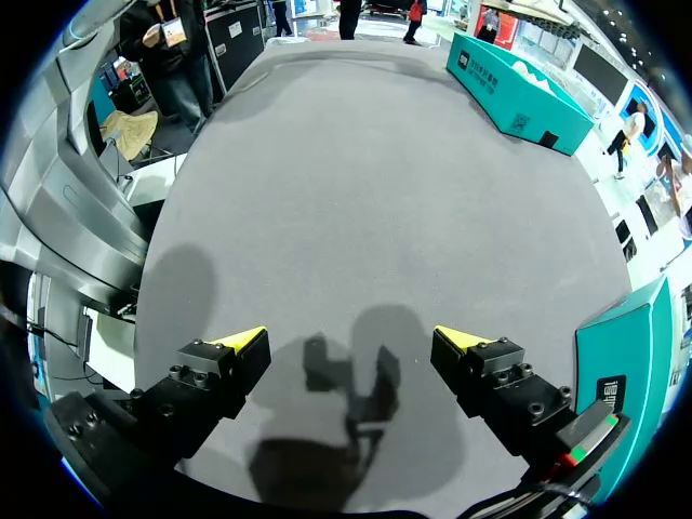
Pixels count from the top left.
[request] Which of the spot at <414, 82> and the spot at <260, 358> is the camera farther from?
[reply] the spot at <414, 82>
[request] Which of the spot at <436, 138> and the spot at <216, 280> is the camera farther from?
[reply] the spot at <436, 138>
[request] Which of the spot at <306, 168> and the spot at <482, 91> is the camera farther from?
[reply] the spot at <482, 91>
